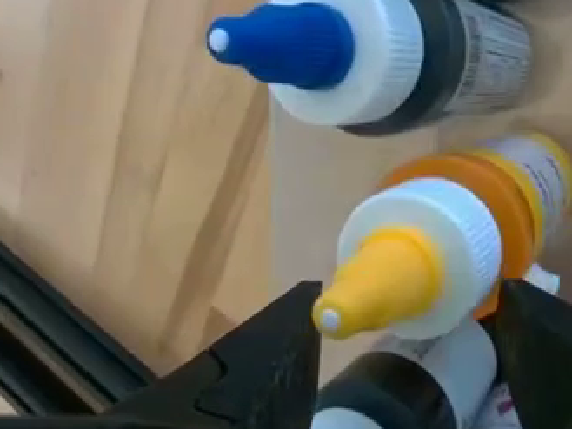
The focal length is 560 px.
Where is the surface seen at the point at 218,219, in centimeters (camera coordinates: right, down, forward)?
(-2.9, 0.2, 25.4)

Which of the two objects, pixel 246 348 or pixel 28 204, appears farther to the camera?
pixel 28 204

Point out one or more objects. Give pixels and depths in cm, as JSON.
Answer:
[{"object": "blue-tipped bottle", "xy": [355, 42], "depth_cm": 9.3}, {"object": "white-capped dark bottle", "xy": [364, 428], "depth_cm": 12.1}]

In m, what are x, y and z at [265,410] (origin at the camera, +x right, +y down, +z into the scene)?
(-0.002, 0.023, 0.066)

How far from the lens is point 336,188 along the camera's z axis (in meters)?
0.22

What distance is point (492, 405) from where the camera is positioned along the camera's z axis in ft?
0.51

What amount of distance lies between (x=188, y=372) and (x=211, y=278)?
19.5 centimetres

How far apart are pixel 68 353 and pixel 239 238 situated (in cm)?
12.7

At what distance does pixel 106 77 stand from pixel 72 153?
49 millimetres

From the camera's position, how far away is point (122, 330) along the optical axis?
30.7cm

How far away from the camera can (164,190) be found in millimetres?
269

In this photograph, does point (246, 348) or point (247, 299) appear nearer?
point (246, 348)

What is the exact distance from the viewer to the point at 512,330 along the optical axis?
9.3cm

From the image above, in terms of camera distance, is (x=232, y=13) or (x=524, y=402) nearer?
(x=524, y=402)

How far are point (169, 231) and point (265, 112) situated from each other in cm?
8.1

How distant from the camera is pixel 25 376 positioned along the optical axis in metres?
0.34

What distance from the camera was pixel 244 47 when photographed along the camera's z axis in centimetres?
7.8

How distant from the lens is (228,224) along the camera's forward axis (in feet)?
0.82
